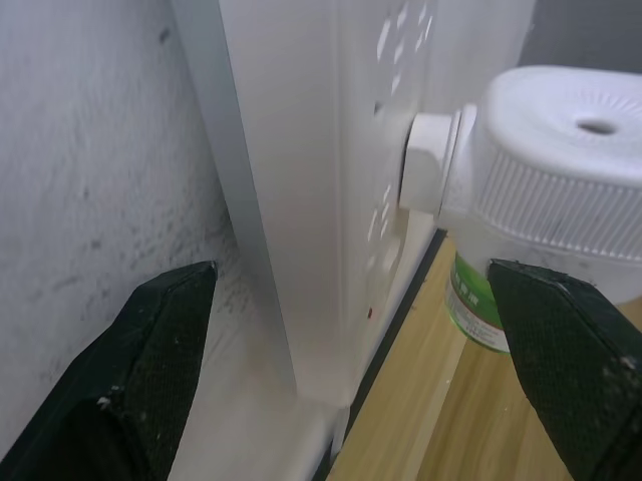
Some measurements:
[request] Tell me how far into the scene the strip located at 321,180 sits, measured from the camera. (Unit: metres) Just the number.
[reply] 0.075
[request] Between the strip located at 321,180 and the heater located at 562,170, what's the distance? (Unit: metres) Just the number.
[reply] 0.053
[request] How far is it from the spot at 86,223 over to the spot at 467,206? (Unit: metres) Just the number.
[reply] 0.088
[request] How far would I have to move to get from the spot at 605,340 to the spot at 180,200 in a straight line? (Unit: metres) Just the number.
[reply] 0.085
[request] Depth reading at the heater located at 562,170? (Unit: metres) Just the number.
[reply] 0.084
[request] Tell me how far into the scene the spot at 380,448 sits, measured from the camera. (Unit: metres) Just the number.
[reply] 0.300
